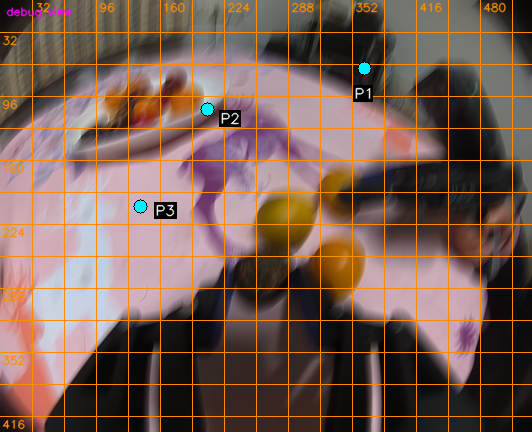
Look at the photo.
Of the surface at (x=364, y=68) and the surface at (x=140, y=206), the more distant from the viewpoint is the surface at (x=364, y=68).
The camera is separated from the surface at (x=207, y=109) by 0.197 m.
